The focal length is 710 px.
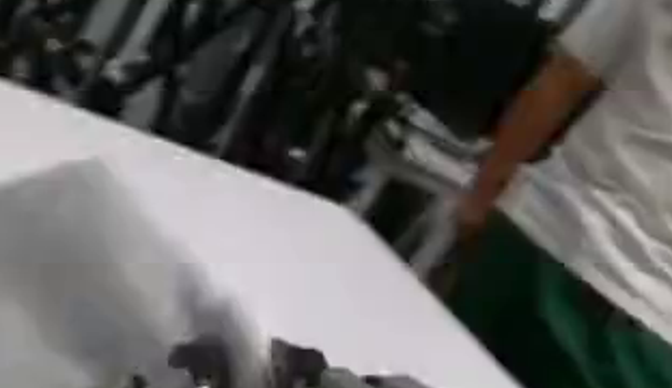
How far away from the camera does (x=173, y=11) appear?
4.014 feet

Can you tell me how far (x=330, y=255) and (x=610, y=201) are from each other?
622 mm

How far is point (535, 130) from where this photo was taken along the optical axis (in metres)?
1.308

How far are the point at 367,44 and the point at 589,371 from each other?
0.805m

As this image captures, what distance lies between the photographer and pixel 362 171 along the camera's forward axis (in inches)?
62.71

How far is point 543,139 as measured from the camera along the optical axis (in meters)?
1.308

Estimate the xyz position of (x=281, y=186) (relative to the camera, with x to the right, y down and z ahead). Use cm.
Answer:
(-5.4, -0.7, 67.5)

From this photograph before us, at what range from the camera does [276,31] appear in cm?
127.7

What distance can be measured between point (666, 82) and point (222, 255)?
857 mm

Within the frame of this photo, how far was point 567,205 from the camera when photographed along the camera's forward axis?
3.643ft

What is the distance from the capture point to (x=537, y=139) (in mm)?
1308

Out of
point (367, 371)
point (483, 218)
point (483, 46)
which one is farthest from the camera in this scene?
point (483, 46)

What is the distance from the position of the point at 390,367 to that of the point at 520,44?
4.044ft

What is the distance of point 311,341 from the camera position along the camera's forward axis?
440mm

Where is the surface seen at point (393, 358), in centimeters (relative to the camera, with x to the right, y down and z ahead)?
(3.6, 11.2, 50.1)

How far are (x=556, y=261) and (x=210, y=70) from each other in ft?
2.481

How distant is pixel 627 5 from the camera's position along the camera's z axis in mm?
1229

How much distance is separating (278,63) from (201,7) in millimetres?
186

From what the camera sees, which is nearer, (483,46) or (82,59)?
(82,59)

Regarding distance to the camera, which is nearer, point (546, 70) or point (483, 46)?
point (546, 70)

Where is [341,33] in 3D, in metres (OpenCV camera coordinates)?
(0.005, -0.319, 1.439)

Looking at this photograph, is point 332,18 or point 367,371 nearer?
point 367,371

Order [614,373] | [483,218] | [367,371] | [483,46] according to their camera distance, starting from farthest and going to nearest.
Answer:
[483,46] > [483,218] > [614,373] > [367,371]
